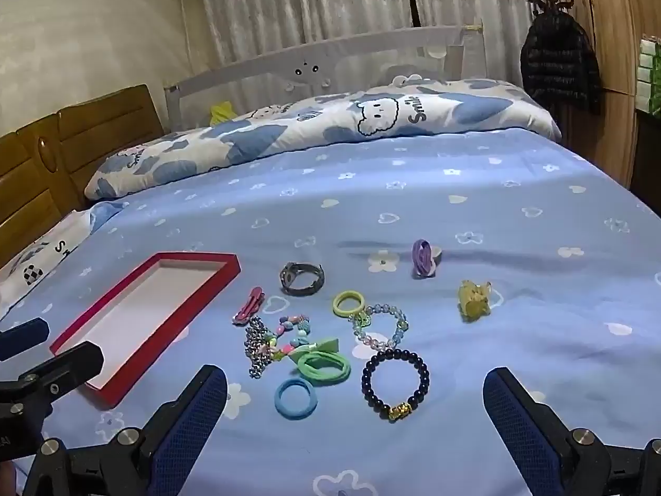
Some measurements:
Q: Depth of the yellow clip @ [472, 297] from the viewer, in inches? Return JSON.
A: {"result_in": 12}
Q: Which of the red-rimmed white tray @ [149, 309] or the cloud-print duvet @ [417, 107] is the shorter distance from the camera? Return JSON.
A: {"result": "red-rimmed white tray"}
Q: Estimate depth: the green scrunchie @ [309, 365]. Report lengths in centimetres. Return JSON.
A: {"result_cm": 27}
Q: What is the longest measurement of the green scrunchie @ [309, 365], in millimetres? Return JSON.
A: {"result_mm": 47}
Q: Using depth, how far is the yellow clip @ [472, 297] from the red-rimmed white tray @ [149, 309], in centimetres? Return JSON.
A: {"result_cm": 45}
